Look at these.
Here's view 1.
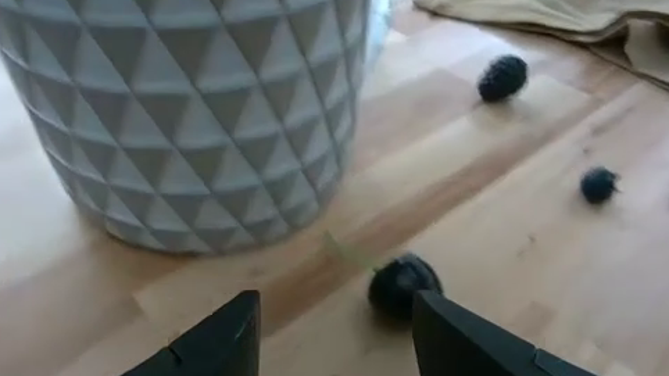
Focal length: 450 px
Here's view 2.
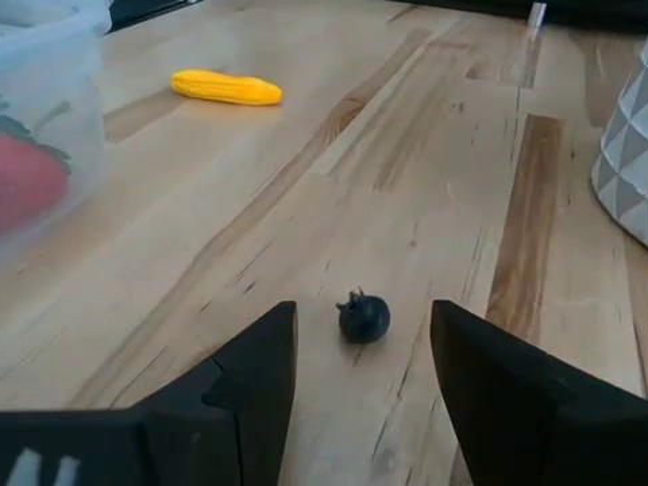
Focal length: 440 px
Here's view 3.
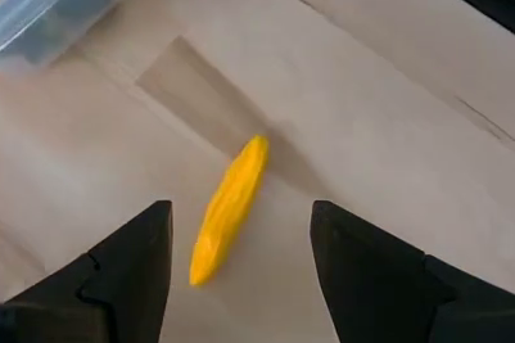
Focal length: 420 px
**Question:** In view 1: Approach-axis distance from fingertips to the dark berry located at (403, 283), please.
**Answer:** 1.4 inches

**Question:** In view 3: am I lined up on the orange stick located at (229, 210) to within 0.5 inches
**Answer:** no

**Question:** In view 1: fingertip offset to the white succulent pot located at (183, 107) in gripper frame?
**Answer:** left: 1.7 inches, up: 1.8 inches, forward: 1.2 inches

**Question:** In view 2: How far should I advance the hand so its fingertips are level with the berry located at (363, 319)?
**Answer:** 0.5 inches

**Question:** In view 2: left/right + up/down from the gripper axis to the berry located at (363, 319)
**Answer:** left: 0.0 inches, down: 0.3 inches

